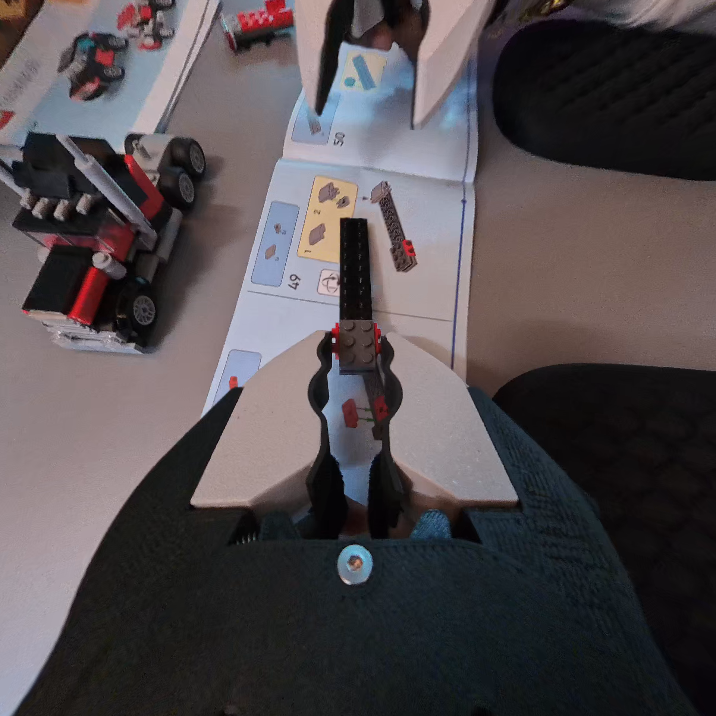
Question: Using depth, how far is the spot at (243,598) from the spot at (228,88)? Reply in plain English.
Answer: I'd say 0.302 meters.

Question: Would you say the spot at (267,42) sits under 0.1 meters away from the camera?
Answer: No.

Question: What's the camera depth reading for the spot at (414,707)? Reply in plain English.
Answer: Estimated at 0.036 meters.

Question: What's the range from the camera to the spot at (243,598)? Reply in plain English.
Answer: Roughly 0.045 meters.

